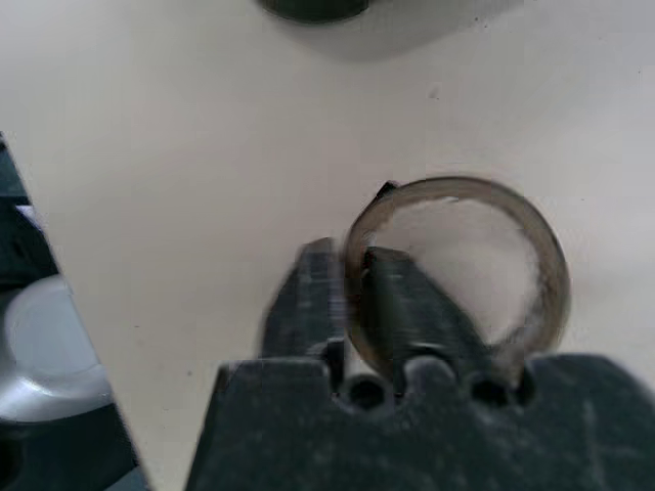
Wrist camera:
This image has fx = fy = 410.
Give me the range from the camera to the small grey tape roll at (455, 268). -> The depth is 4 inches.
Is point (60, 347) nearer to the point the photo was taken from than point (314, 107)? -> no
Range to point (216, 292)? -> Estimated at 4 inches.
What's the camera depth reading for point (104, 230)? -> It's 5 inches away.
